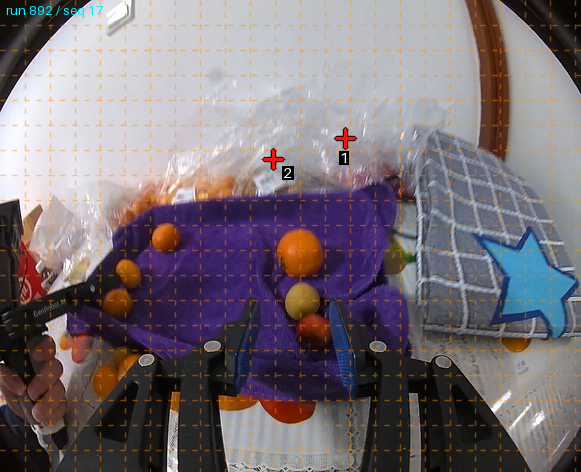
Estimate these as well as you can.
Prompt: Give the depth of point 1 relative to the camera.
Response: 0.280 metres

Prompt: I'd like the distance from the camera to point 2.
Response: 0.319 metres

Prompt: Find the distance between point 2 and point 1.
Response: 0.111 metres

